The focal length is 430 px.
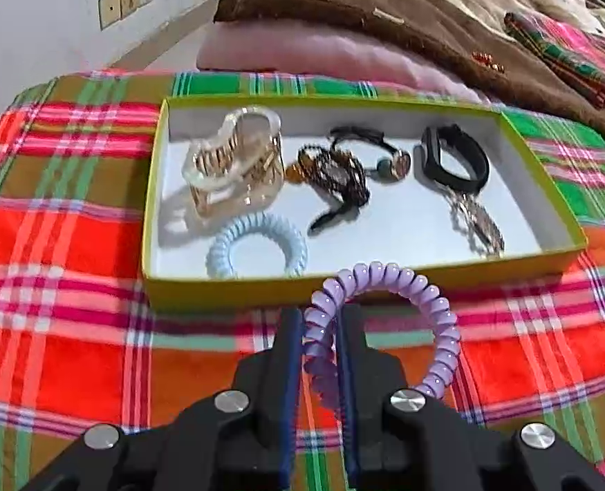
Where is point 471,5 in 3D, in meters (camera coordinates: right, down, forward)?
(0.325, -0.458, 0.676)

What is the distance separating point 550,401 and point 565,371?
2.6cm

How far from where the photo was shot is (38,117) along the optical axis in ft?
0.94

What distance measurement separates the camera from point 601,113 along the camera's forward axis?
0.53 m

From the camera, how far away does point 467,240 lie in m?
0.27

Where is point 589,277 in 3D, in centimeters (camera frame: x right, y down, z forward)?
(21.3, 2.9, 26.5)

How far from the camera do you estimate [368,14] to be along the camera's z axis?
0.46 meters

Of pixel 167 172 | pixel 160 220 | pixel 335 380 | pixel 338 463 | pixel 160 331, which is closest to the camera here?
pixel 335 380

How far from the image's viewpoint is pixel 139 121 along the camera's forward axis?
301mm

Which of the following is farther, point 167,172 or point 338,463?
point 167,172

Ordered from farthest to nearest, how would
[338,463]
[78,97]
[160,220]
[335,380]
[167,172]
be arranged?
[78,97], [167,172], [160,220], [338,463], [335,380]

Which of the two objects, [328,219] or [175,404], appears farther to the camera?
[328,219]

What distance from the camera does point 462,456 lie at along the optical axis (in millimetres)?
64

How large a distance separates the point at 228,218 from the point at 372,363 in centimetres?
17.6

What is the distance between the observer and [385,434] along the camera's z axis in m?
0.08

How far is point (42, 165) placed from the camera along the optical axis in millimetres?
260

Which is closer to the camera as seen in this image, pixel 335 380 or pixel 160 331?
pixel 335 380

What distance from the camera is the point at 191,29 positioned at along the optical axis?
1.41 metres

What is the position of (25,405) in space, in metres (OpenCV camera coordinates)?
(-0.135, 0.081, 0.165)

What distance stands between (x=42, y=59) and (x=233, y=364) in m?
0.98

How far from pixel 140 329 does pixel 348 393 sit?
149 millimetres

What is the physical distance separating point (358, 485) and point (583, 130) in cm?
49.7

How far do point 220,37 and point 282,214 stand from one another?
1.184ft
